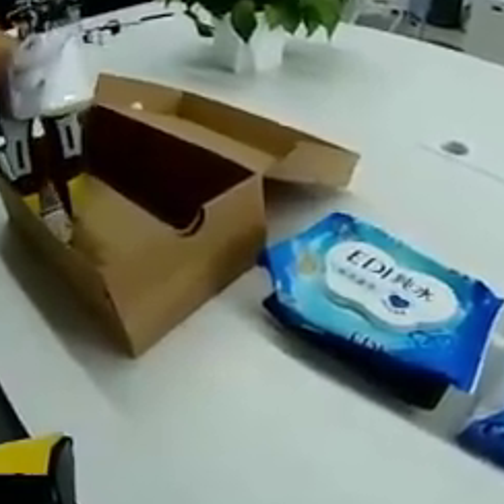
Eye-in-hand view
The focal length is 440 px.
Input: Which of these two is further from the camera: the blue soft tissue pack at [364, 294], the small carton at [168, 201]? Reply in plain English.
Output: It's the small carton.
